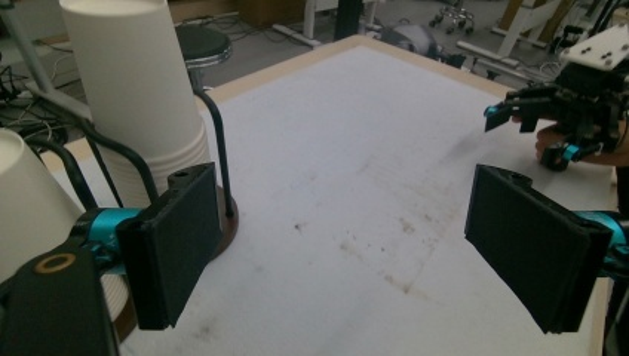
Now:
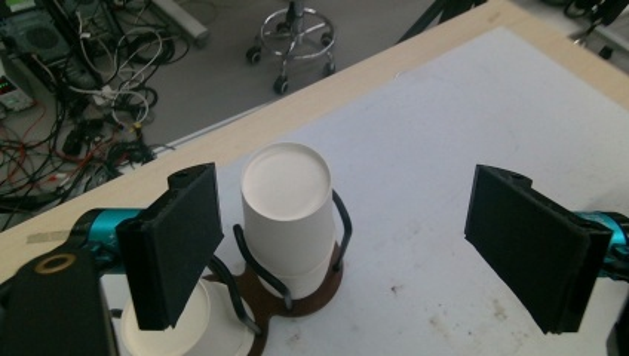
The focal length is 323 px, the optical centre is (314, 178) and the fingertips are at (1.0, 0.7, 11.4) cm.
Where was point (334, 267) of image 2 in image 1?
[227, 214]
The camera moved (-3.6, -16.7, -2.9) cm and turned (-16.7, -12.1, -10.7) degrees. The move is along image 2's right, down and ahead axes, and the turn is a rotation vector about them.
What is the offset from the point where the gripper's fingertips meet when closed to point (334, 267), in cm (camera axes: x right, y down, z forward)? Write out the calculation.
Match in image 1: (227, 214)
Lens distortion: small
With the camera's turn undone = (227, 214) rotated by (16.7, 12.1, 10.7) degrees = (300, 109)
Parallax in y = 109 − 267 = -158 px
Pixels from centre = 109 − 178 = -69 px
Depth = (focal length × move down − pixels from centre × move ahead) / parallax = (323 × (-16.7) − (-69) × (-2.9)) / (-158) = (-5394.1 − 200.1) / (-158) = -5594.2 / (-158) = 35.4 cm
Right of the camera = (x − centre x) × depth / focal length = (334 − 314) × 35.4 / 323 = 2.2 cm
Down from the camera = (y − centre y) × depth / focal length = (267 − 178) × 35.4 / 323 = 9.8 cm
Offset = (right, down, depth) − fingertips = (2.2, 9.8, 35.4) − (1.0, 0.7, 11.4) = (1.2, 9.1, 24.0) cm
Would the fingertips close on that exact spot? no
